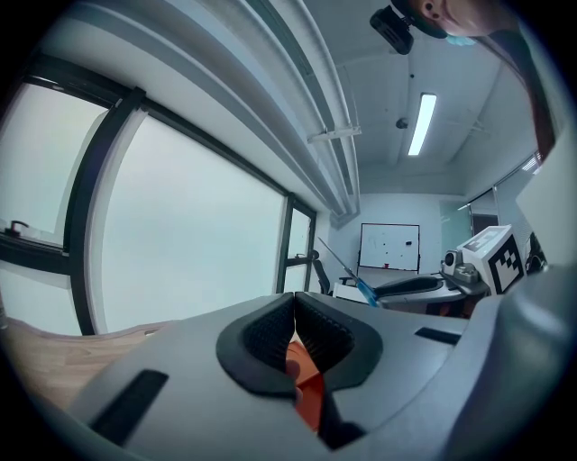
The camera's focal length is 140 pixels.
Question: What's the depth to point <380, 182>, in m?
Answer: It's 2.745 meters away.

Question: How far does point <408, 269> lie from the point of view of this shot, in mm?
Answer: It's 2013 millimeters away.

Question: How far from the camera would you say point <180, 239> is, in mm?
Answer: I'd estimate 686 millimeters.

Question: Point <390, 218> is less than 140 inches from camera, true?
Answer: yes

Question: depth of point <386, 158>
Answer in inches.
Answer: It's 96.2 inches away.

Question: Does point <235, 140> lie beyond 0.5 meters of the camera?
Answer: yes

